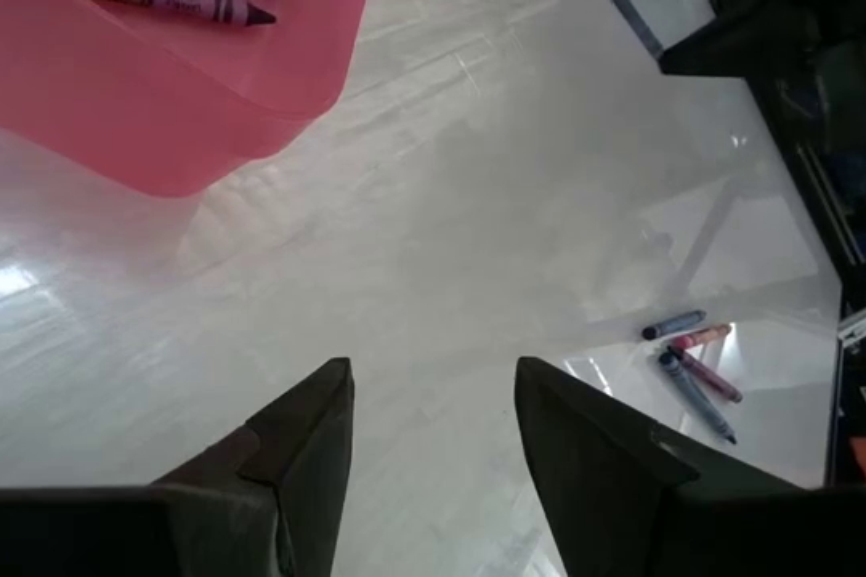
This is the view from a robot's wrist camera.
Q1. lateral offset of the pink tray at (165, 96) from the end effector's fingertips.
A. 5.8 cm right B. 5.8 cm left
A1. B

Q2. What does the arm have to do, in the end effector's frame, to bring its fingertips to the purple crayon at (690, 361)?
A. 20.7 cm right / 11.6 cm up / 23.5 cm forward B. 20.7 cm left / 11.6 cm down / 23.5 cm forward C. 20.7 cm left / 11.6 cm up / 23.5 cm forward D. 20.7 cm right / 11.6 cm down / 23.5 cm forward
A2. D

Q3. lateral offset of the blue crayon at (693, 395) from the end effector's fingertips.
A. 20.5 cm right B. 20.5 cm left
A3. A

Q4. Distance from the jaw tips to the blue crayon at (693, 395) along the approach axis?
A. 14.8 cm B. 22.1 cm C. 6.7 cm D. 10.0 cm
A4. B

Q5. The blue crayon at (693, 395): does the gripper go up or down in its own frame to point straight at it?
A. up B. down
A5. B

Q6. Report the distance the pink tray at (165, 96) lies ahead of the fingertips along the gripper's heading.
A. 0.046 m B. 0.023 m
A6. B

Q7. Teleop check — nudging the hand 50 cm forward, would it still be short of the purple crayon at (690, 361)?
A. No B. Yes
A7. A

